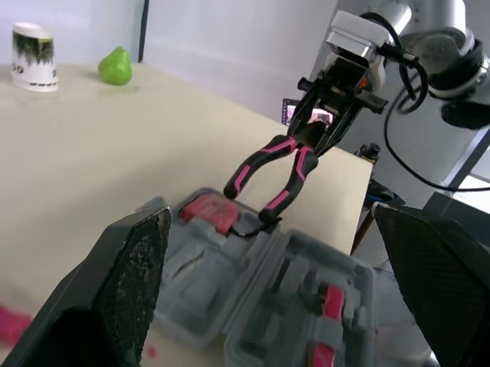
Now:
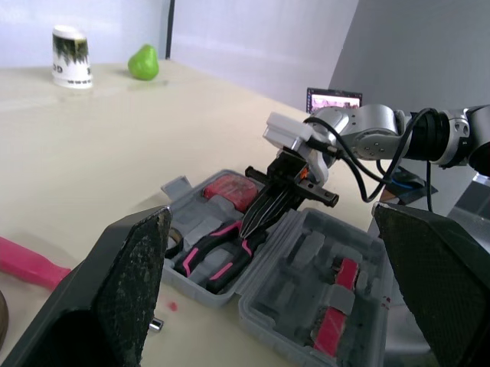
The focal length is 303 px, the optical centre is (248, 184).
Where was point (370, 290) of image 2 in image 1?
[357, 321]
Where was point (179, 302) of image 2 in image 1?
[159, 347]
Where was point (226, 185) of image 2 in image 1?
[206, 205]
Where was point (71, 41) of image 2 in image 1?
[35, 40]
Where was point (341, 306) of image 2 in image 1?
[330, 342]
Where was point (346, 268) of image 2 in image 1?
[332, 297]
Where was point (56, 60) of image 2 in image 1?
[16, 59]
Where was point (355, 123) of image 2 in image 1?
moved
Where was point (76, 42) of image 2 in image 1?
[41, 41]
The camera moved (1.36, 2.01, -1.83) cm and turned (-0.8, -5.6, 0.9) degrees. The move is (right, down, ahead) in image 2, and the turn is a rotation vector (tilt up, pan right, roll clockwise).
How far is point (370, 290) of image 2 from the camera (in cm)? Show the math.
In image 1: (357, 321)
Lens distortion: small
Without the rotation = (357, 321) rotated by (0.8, 5.6, -0.9) degrees = (393, 319)
Shift in y = 319 - 290 = 29 px
Pixels from centre = 319 - 184 = 135 px
Depth = (focal length × move down - pixels from centre × move ahead) / shift = (303 × 2.01 - 135 × (-1.83)) / 29 = (609.03 - (-247.05)) / 29 = 856.08 / 29 = 29.5 cm
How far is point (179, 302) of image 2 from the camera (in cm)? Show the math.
In image 1: (159, 347)
Lens distortion: small
Without the rotation = (159, 347) rotated by (0.8, 5.6, -0.9) degrees = (193, 339)
Shift in y = 339 - 302 = 37 px
Pixels from centre = 339 - 184 = 155 px
Depth = (focal length × move down - pixels from centre × move ahead) / shift = (303 × 2.01 - 155 × (-1.83)) / 37 = (609.03 - (-283.65)) / 37 = 892.68 / 37 = 24.1 cm
